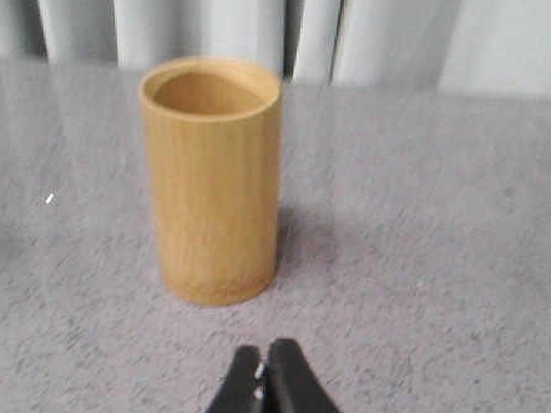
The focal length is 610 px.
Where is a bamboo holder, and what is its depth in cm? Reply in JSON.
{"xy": [213, 176], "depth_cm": 32.8}
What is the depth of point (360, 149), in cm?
55.3
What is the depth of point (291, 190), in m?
0.49
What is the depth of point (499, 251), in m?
0.43
